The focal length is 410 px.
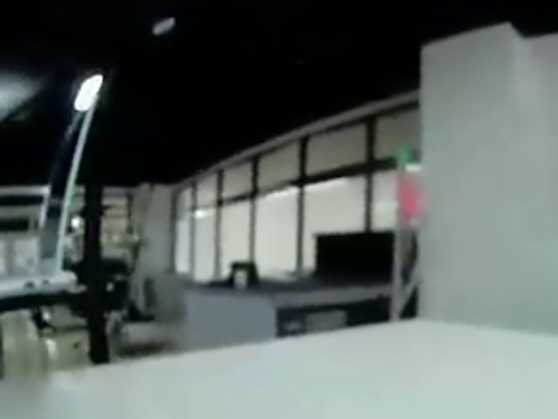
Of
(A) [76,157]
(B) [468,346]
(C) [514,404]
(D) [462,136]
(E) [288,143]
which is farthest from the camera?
(E) [288,143]

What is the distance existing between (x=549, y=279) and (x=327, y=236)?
2285mm

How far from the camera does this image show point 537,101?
217.9cm

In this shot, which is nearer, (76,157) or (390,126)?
(76,157)

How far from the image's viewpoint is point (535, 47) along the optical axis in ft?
7.429

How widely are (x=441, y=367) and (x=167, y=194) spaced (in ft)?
17.254

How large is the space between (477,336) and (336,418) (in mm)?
559

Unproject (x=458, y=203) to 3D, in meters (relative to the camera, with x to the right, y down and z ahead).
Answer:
(1.139, -0.068, 2.469)

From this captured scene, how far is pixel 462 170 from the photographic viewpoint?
8.136 feet

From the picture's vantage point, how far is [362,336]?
79.5 cm

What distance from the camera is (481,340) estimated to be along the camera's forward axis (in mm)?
724

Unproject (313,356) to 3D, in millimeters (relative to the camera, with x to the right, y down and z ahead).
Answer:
(53, 235, 630)

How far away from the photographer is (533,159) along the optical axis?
214.5 centimetres

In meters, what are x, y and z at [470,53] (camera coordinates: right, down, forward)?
(1.233, -1.176, 2.533)

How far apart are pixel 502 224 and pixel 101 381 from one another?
7.824 ft

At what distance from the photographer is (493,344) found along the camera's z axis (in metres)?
0.670

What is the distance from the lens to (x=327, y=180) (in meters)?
4.341

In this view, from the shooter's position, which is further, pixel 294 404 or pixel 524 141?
pixel 524 141

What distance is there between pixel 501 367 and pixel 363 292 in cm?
209.0

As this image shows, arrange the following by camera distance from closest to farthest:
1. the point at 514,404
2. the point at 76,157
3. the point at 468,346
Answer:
the point at 514,404 → the point at 76,157 → the point at 468,346

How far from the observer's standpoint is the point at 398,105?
3.713 m

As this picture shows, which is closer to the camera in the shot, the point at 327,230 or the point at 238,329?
the point at 238,329

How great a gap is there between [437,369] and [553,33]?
2743 millimetres
